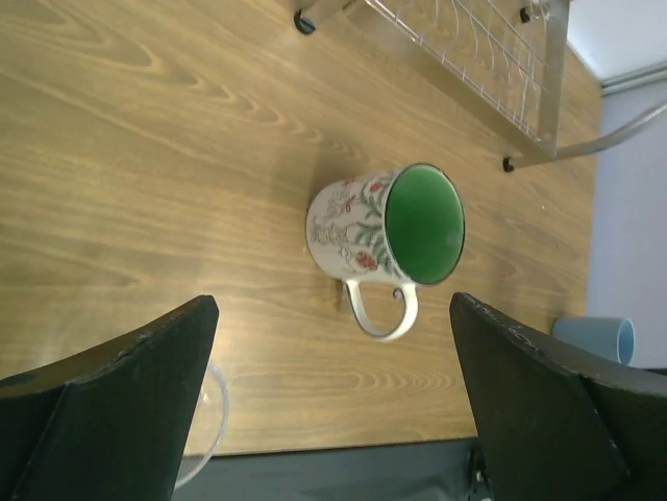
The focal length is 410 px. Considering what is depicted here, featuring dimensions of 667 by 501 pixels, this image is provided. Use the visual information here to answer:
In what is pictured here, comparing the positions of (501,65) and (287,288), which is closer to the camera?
(287,288)

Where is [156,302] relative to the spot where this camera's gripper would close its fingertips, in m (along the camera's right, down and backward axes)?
(-0.137, 0.020, -0.163)

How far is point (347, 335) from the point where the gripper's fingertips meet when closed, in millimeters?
287

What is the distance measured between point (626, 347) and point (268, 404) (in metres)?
0.607

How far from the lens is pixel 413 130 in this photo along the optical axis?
49.4 centimetres

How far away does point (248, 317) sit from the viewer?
36.0 cm

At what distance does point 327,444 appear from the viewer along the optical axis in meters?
0.412

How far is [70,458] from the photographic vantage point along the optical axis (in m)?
0.069

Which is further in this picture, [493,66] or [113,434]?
[493,66]

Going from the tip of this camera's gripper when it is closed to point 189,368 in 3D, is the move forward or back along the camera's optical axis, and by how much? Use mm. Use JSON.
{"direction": "back", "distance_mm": 28}

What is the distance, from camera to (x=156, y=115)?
31.4 cm

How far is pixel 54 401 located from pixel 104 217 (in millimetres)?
262

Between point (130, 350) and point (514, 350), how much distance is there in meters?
0.089

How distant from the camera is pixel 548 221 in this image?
2.330 ft

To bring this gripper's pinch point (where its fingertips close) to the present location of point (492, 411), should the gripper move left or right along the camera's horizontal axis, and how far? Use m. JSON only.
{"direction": "right", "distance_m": 0.044}

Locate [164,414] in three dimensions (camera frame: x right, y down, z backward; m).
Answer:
(-0.045, 0.042, -0.104)

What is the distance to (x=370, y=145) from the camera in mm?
451

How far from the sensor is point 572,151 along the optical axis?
54.3 cm

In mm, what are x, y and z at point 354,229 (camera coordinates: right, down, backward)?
(15, -20, -337)

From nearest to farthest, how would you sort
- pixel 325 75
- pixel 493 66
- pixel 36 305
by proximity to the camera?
pixel 36 305 → pixel 325 75 → pixel 493 66

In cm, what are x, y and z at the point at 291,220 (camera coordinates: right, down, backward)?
(-4.4, -3.1, -38.8)

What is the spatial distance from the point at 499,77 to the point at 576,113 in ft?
0.951

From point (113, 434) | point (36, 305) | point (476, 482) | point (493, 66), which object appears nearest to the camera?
point (113, 434)

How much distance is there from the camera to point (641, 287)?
77.5 centimetres

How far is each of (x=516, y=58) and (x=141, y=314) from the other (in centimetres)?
65.2

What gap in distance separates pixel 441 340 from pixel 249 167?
0.326 metres

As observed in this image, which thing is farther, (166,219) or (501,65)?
(501,65)
